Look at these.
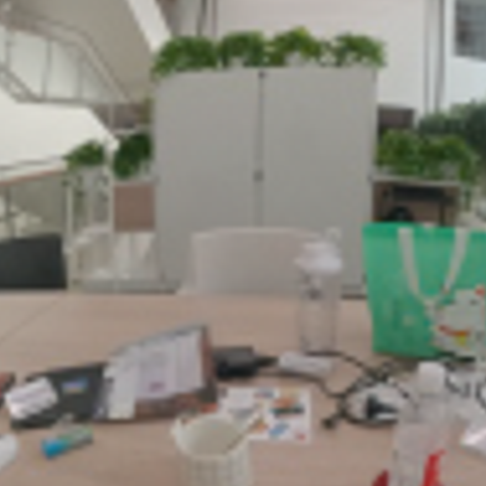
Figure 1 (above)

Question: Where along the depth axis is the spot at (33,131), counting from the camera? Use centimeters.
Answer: 483 cm.

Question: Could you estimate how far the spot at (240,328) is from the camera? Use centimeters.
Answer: 99 cm.

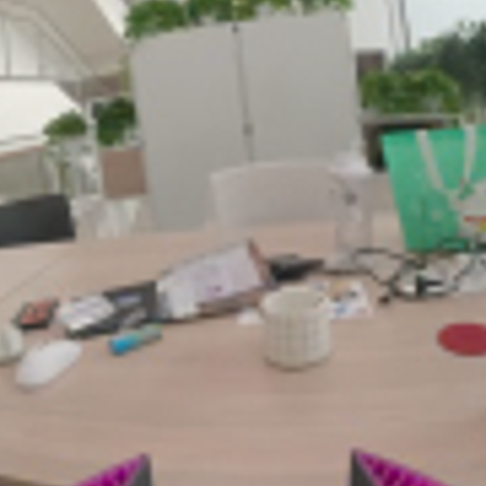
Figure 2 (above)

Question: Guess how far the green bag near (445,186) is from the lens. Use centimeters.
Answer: 88 cm.

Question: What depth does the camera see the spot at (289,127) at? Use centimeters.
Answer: 321 cm.

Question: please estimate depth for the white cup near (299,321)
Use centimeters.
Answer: 56 cm.

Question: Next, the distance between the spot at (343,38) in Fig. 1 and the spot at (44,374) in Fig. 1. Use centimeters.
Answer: 301 cm.

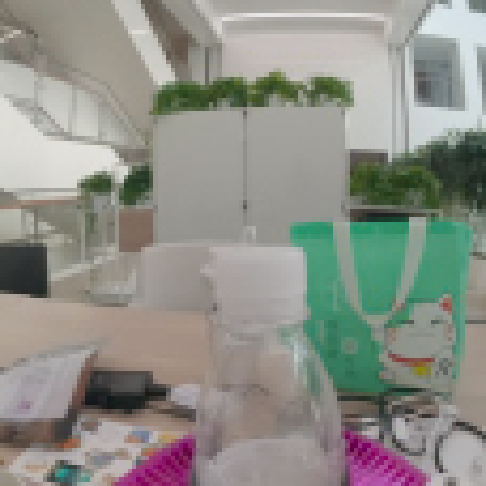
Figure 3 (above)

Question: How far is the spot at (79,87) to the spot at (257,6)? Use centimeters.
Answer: 419 cm.

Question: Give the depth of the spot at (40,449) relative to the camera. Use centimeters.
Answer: 35 cm.

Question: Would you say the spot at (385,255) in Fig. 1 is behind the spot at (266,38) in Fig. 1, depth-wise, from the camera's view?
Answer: No.

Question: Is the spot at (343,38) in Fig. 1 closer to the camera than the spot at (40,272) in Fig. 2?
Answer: No.

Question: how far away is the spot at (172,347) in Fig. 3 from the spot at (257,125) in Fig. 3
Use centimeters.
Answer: 242 cm.

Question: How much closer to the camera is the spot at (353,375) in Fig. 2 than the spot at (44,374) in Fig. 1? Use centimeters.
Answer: 23 cm.

